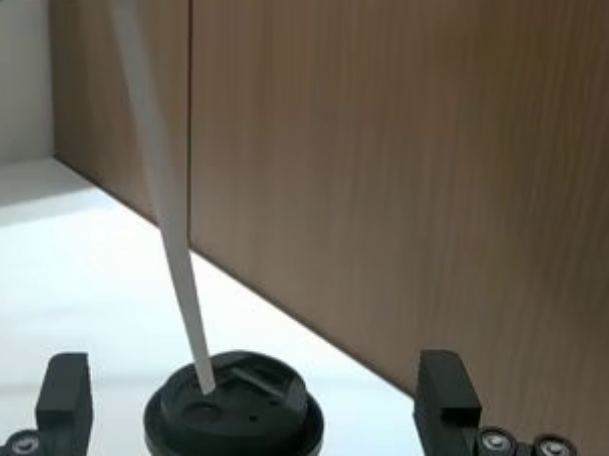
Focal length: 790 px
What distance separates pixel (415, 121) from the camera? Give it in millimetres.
538 millimetres

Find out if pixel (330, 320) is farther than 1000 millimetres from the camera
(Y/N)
N

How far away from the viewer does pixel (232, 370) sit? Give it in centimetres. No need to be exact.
41 centimetres

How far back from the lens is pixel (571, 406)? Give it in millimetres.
489 millimetres

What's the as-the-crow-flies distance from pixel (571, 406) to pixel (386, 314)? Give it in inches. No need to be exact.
6 inches

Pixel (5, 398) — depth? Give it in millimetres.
550 millimetres

